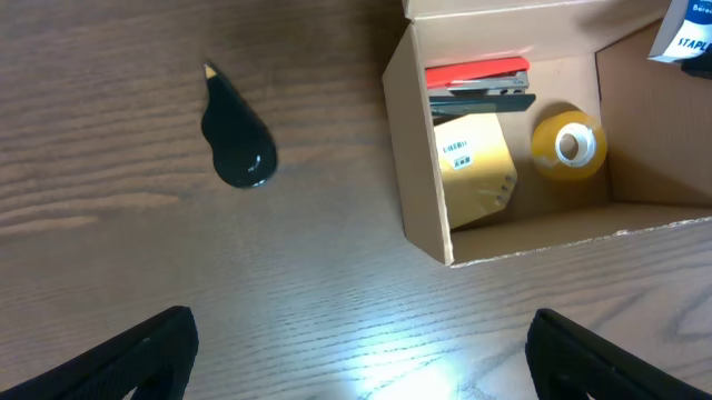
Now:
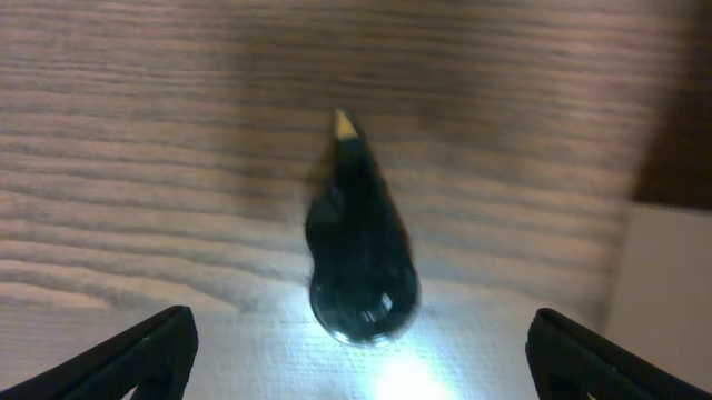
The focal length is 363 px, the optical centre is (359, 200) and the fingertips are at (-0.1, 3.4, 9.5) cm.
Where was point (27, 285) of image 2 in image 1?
[42, 219]
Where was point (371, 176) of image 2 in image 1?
[235, 100]
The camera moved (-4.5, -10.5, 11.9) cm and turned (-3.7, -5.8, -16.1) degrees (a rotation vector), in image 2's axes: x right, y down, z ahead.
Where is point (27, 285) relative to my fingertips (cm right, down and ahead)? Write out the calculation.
Same point in image 1: (42, 219)
Lens distortion: small
Corrected for the turn = (42, 219) rotated by (3.7, 5.8, 16.1) degrees = (109, 118)
Disparity in y = 118 - 285 = -167 px
Pixels from centre = 118 - 200 = -82 px
Depth = (focal length × move down - pixels from centre × move ahead) / disparity = (363 × (-10.5) - (-82) × 11.9) / (-167) = (-3811.5 - (-975.8)) / (-167) = -2835.7 / (-167) = 17.0 cm
Right of the camera ≈ -15.8 cm
Down from the camera ≈ 4.0 cm
From the fingertips = (right, down, depth) - fingertips = (-15.8, 4.0, 17.0) - (-0.1, 3.4, 9.5) = (-15.7, 0.6, 7.5) cm
Would closing now pinch that exact spot? no
